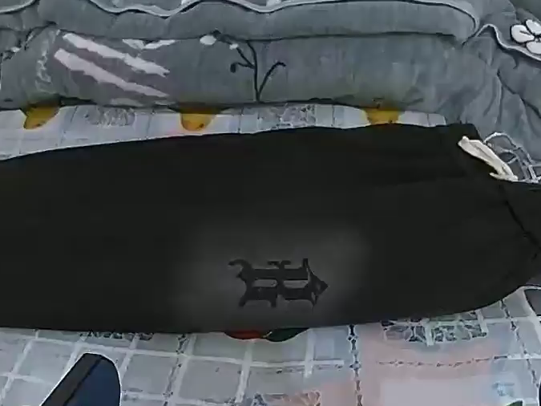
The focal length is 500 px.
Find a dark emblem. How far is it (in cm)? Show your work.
Location: (287, 281)
Opposite edges: (243, 283), (323, 281)
Size in the image = √((323 − 243)² + (283 − 281)²) = 80 px
Real size ≈ 5.9 cm
Depth = focal length × real size ÷ size in the image = 500 × 5.9 ÷ 80 = 36.9 cm
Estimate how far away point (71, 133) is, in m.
0.59
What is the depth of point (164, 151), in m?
0.55
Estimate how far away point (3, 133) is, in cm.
59.0
